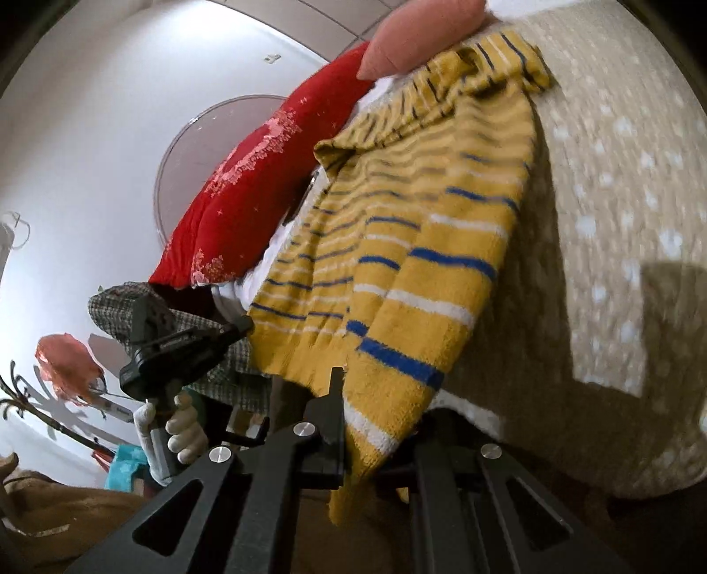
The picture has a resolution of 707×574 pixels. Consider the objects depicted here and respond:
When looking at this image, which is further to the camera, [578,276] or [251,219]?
[251,219]

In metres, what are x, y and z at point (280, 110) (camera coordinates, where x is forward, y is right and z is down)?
(0.678, -0.216, -0.607)

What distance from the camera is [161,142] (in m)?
1.156

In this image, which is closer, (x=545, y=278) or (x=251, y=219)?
(x=545, y=278)

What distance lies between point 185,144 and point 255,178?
1.145 meters

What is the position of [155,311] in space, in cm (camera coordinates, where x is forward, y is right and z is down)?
(27.4, -24.0, 1.1)

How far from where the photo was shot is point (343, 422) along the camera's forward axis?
86 millimetres

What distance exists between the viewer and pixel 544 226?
5.06 inches

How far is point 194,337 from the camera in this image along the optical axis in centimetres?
27.4

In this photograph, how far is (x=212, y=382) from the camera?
0.581m

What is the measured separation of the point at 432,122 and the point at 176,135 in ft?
5.514

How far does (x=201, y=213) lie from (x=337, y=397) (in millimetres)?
818

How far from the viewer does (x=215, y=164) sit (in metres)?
1.334

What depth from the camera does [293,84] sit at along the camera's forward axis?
161.7cm

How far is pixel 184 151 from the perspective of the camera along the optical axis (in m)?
1.216

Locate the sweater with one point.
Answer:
(420, 247)

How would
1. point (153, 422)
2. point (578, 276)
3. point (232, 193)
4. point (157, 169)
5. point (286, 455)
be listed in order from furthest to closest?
point (157, 169) > point (232, 193) > point (153, 422) > point (578, 276) > point (286, 455)

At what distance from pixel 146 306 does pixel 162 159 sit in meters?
1.499
